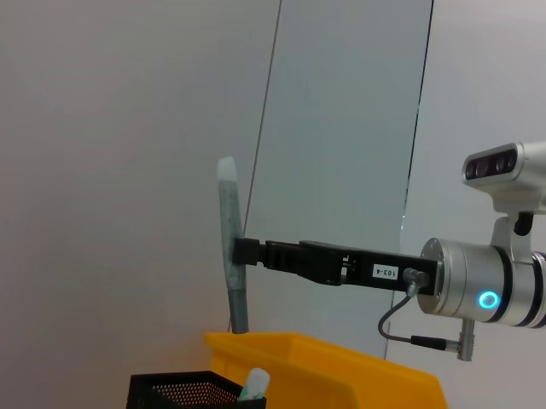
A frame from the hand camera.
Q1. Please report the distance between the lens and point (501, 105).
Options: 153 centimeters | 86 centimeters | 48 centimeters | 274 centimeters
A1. 86 centimeters

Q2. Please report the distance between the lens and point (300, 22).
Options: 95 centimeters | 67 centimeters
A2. 67 centimeters

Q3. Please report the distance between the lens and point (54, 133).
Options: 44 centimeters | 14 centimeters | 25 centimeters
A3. 44 centimeters

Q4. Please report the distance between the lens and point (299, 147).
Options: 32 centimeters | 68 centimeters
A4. 68 centimeters

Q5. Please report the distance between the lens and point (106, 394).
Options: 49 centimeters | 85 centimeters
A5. 49 centimeters

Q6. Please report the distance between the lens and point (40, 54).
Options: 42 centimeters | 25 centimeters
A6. 42 centimeters

